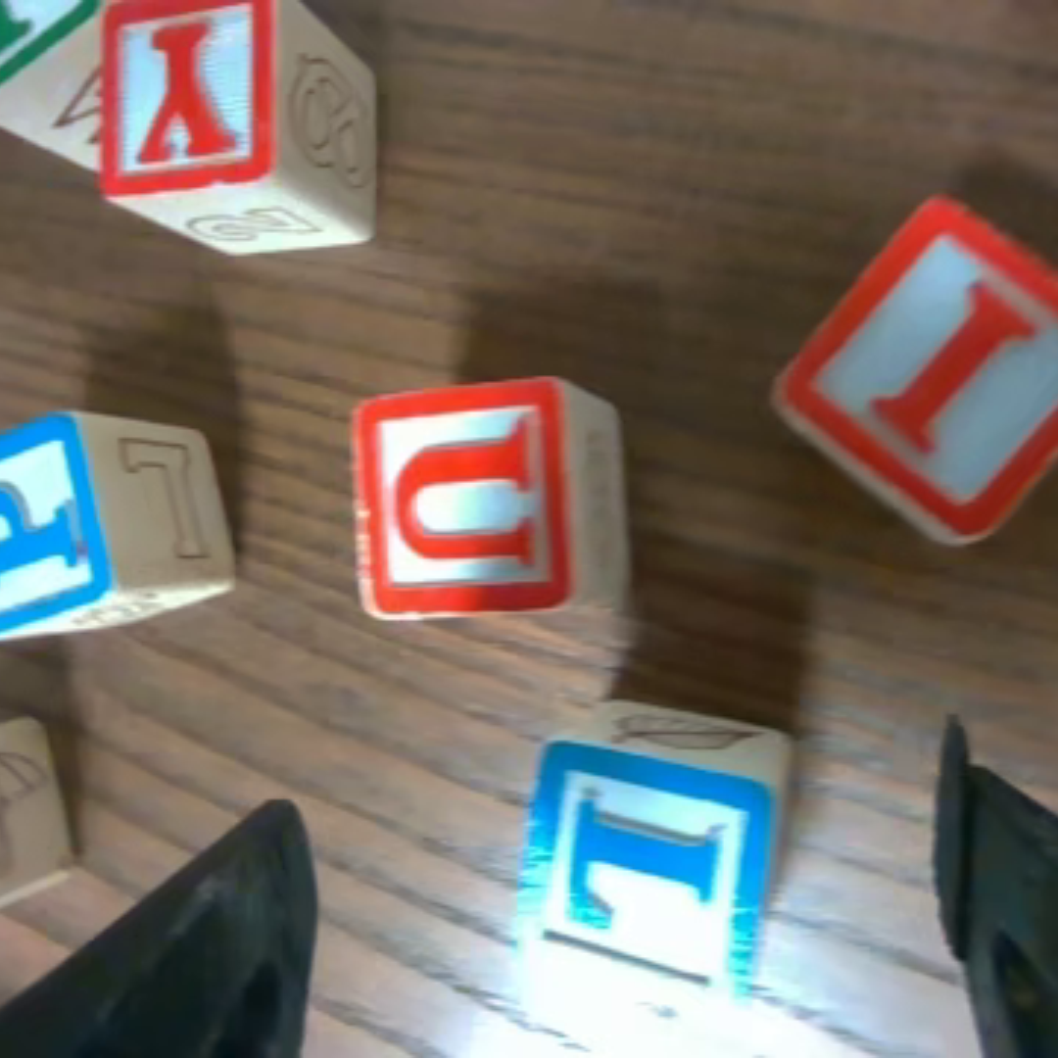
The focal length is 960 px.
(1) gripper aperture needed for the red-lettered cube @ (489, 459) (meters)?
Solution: 0.038 meters.
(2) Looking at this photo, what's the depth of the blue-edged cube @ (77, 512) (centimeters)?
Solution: 14.1 centimeters.
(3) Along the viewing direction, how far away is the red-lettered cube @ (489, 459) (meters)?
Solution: 0.125 meters.
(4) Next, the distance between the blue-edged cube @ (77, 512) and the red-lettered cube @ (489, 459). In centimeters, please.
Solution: 6.6 centimeters.
